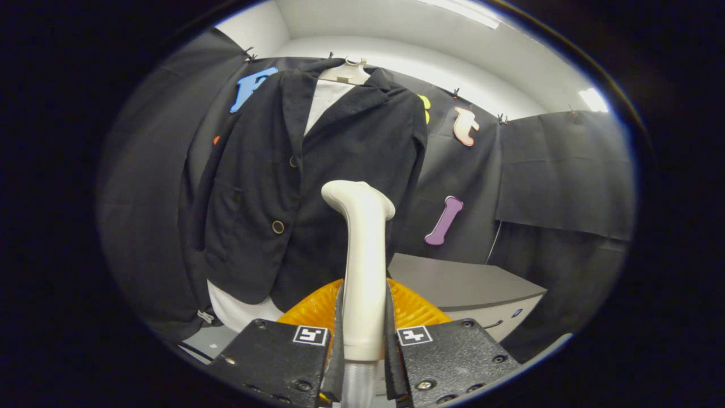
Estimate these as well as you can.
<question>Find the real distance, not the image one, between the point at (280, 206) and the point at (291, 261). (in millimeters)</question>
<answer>106 millimeters</answer>
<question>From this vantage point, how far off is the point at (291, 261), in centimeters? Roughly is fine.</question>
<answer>28 centimeters</answer>
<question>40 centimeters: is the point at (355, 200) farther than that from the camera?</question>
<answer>no</answer>
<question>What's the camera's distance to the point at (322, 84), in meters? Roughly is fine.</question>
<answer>0.30 meters</answer>
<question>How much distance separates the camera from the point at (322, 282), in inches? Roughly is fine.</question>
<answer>11 inches</answer>
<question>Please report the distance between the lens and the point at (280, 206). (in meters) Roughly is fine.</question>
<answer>0.28 meters</answer>
